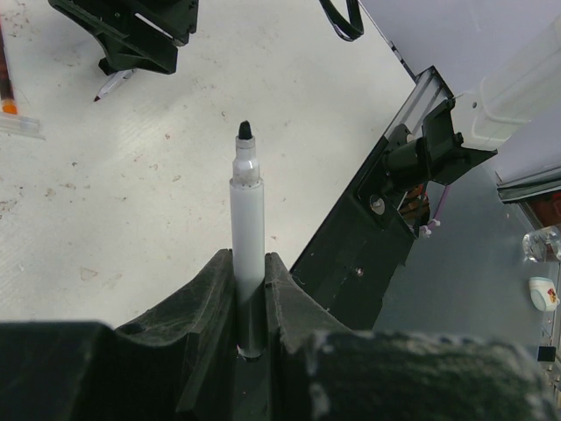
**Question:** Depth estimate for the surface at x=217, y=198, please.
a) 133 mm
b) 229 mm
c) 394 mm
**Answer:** c)

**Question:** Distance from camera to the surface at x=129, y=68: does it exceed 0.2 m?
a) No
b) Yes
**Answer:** b)

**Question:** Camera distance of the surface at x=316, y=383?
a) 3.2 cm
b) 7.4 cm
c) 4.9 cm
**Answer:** a)

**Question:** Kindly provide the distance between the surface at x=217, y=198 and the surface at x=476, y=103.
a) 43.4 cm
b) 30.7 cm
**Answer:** b)

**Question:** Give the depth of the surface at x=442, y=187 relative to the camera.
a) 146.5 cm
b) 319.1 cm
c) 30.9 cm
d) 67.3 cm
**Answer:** d)

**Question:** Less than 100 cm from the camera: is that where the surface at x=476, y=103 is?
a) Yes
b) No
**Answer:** a)

